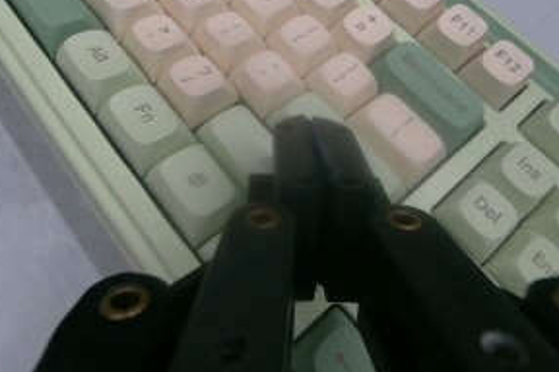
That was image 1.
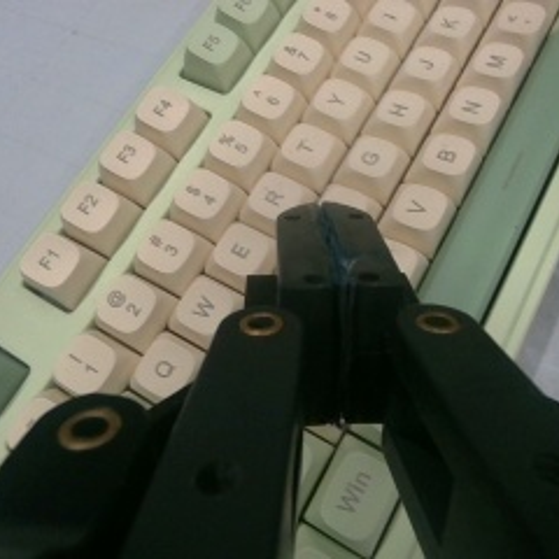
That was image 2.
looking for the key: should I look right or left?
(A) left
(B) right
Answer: A
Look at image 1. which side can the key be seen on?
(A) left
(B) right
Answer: A
